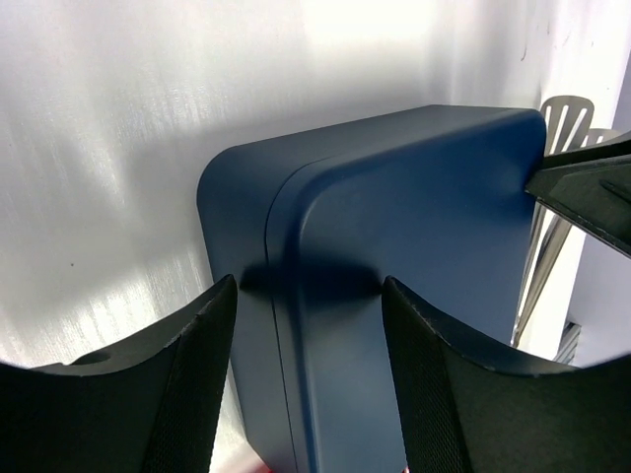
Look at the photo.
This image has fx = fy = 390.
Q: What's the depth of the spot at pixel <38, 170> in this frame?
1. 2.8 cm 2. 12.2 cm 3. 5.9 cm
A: 2. 12.2 cm
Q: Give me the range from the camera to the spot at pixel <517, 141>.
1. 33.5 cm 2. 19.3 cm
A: 2. 19.3 cm
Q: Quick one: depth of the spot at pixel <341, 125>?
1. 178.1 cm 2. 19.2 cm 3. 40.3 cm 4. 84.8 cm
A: 2. 19.2 cm
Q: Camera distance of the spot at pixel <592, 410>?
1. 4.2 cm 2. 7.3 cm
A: 1. 4.2 cm
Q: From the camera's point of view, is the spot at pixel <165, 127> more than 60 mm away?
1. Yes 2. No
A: 1. Yes
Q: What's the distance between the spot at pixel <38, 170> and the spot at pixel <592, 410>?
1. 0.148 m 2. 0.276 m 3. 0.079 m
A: 1. 0.148 m
